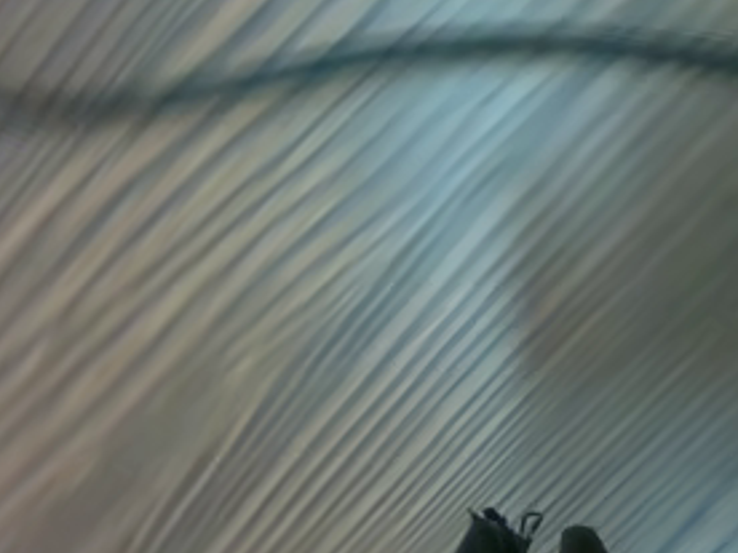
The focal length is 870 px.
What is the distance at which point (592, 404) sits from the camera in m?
0.203

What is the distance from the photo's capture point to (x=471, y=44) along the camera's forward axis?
0.198 m

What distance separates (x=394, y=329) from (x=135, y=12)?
98mm

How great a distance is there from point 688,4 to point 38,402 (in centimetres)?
19.0

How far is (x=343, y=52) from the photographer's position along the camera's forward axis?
207 millimetres

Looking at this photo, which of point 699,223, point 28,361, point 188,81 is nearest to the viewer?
point 699,223

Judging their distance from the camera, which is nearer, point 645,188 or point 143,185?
point 645,188

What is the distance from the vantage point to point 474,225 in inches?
8.01

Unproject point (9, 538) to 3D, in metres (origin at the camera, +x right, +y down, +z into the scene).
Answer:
(-0.092, 0.069, 0.254)

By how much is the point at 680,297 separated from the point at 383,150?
7.8 cm

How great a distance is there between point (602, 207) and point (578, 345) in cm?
3.4

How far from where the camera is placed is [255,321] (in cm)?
22.4

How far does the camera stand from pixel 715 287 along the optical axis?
0.190m

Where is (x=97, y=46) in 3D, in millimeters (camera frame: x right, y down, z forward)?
(-63, -55, 224)

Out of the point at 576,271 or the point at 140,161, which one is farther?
the point at 140,161

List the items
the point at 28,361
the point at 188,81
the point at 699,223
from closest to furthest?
the point at 699,223, the point at 188,81, the point at 28,361

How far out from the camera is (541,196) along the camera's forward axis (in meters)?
0.199

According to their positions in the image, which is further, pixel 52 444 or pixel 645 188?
pixel 52 444

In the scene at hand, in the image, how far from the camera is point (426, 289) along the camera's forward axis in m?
0.209

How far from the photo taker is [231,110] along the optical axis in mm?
217

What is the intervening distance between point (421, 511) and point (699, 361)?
78 millimetres

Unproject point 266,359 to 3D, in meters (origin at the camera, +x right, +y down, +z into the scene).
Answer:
(-0.024, 0.020, 0.225)
